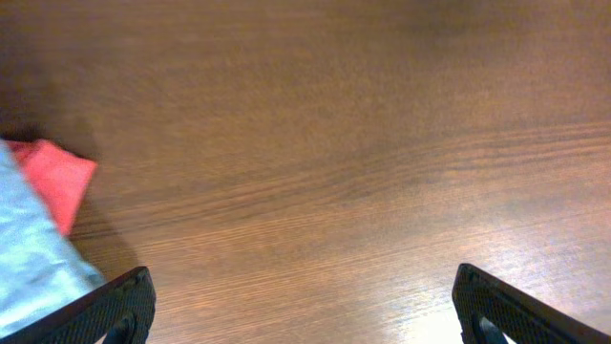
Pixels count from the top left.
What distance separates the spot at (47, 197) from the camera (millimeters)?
250 mm
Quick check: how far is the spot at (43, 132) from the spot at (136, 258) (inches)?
5.3 in
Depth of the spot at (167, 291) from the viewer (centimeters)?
27.6 cm
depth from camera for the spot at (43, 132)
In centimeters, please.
26.6 cm
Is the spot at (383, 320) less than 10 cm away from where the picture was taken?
no
